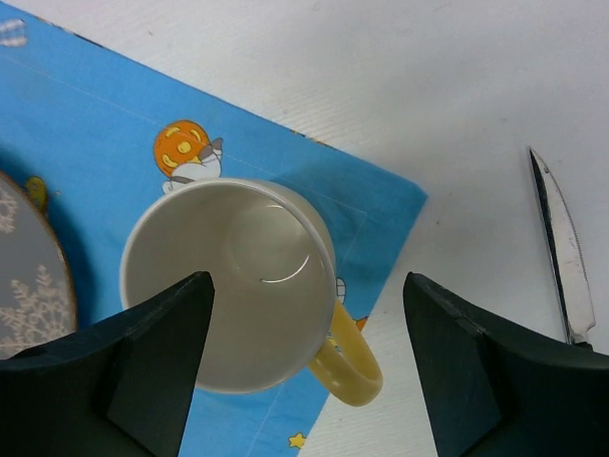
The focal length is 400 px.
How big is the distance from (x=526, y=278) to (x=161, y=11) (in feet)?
0.868

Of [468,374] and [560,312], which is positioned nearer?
[468,374]

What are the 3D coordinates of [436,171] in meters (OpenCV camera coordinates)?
(0.076, -0.033, 0.226)

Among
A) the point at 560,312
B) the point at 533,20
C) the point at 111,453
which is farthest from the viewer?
the point at 560,312

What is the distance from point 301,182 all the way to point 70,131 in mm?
145

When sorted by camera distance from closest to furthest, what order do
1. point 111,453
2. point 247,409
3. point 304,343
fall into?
point 111,453
point 304,343
point 247,409

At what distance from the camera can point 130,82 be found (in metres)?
0.234

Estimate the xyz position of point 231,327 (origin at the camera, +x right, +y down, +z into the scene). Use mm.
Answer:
(-33, 45, 179)

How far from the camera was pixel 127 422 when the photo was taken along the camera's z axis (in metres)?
0.083

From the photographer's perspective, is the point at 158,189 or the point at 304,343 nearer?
the point at 304,343

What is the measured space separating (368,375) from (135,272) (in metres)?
0.104

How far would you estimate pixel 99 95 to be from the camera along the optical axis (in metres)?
0.236

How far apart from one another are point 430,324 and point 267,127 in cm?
15.6

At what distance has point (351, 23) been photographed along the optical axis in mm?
219

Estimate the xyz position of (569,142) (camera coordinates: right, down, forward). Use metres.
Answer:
(0.149, -0.048, 0.218)

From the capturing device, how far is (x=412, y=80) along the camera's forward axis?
0.221 m

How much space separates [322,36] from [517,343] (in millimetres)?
197

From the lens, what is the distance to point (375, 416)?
0.823 ft

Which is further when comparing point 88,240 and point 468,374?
point 88,240

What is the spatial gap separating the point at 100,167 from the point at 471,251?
0.752ft

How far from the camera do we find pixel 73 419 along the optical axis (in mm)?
65

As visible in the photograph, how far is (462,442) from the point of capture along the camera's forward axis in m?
0.092

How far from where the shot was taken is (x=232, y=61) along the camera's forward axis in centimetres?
22.7
